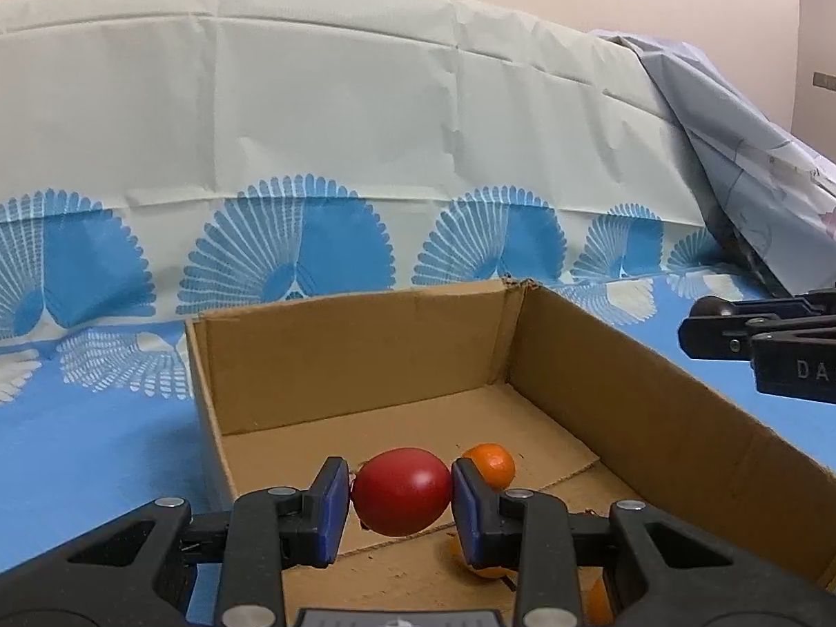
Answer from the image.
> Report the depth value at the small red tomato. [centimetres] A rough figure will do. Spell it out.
fourteen centimetres
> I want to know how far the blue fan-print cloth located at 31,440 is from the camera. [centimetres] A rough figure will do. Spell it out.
thirty-six centimetres
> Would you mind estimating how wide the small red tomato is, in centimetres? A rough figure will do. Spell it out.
three centimetres
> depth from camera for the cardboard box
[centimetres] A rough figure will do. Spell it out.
thirty-eight centimetres
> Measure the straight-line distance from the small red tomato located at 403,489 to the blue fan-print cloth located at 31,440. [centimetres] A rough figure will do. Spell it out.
forty centimetres
